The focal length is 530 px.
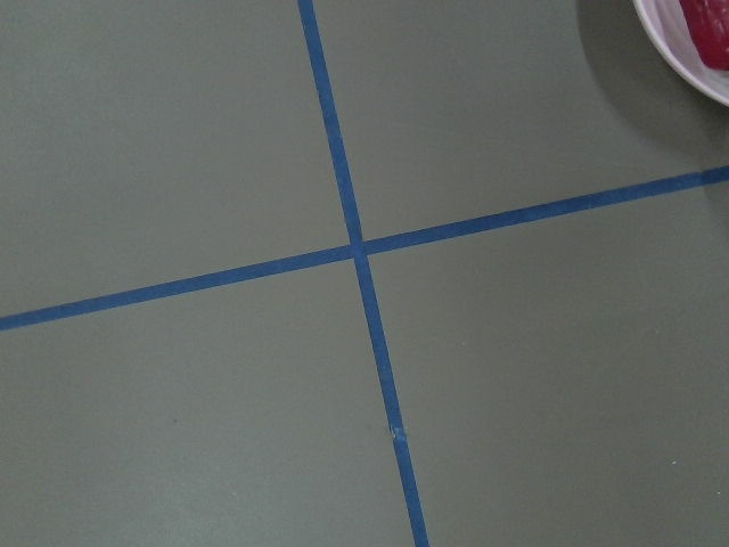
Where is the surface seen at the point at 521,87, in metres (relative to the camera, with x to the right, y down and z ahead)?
(0.106, -0.128, 0.359)

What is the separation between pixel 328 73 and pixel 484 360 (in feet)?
0.752

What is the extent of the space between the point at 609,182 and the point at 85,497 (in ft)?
1.479

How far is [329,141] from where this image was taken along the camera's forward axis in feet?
1.216

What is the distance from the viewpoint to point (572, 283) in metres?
0.368

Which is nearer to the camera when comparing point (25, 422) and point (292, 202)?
point (292, 202)

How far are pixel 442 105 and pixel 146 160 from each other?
214mm

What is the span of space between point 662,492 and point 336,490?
0.234 metres

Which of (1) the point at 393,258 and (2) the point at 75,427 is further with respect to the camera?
(2) the point at 75,427

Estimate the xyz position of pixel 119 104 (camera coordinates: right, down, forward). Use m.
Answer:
(-0.176, -0.123, 0.379)

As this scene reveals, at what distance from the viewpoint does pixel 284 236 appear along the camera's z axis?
37.8 cm

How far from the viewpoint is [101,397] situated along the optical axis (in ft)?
1.308

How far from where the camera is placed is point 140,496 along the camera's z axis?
40.4 centimetres

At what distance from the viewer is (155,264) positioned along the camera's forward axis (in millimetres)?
387

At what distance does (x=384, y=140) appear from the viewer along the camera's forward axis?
1.207 ft

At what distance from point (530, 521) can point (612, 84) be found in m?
0.312

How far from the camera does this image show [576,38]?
0.353m

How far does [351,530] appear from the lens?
1.294 ft

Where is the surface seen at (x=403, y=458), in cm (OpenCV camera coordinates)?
(2.9, 13.4, 38.7)

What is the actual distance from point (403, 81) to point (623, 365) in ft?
0.820

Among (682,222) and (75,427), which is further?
(75,427)
